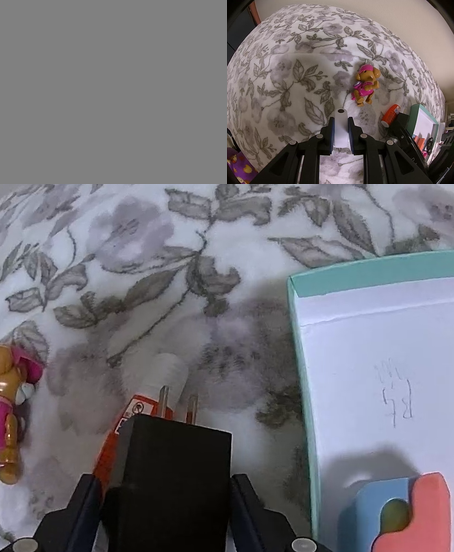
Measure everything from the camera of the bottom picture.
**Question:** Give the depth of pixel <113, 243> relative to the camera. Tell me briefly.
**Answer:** Pixel <113, 243> sits about 21.3 cm away.

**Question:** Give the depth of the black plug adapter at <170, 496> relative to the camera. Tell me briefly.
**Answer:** The black plug adapter at <170, 496> sits about 10.6 cm away.

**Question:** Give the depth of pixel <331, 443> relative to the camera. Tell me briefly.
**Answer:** Pixel <331, 443> sits about 12.8 cm away.

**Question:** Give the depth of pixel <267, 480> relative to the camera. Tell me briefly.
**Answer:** Pixel <267, 480> sits about 13.1 cm away.

